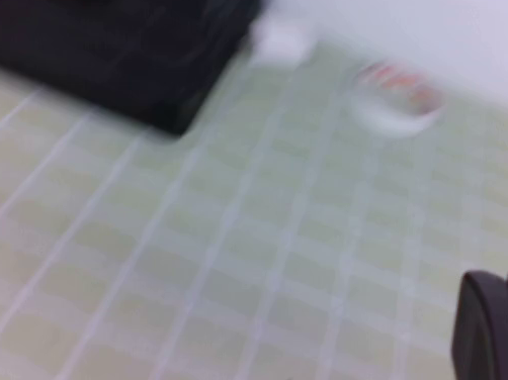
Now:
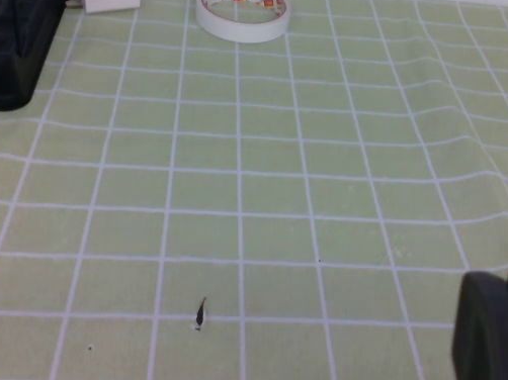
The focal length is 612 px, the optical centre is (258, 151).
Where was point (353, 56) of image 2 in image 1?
[488, 173]
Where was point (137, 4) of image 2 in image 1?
[296, 65]
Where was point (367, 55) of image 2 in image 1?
[503, 176]
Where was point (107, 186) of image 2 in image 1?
[229, 237]
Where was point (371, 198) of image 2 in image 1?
hidden
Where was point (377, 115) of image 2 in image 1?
[498, 244]
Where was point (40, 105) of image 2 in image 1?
[190, 143]
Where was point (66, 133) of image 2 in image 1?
[206, 174]
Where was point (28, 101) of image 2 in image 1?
[182, 135]
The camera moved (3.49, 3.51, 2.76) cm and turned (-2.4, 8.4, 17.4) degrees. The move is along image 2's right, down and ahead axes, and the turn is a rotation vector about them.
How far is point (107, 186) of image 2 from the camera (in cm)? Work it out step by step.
Match in image 1: (229, 237)
Lens distortion: small
Without the rotation = (229, 237) rotated by (2.4, -8.4, -17.4) degrees = (163, 231)
Parallax in x = 163 − 107 = 56 px
Pixels from centre = 163 − 258 = -95 px
Depth = (focal length × move right − pixels from centre × move ahead) ÷ parallax = (612 × 3.49 − (-95) × 2.76) ÷ 56 = (2135.88 − (-262.2)) ÷ 56 = 2398.08 ÷ 56 = 42.8 cm
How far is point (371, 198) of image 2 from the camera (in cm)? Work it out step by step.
Match in image 1: hidden, so can't triangulate
Estimated depth ≈ 44.9 cm
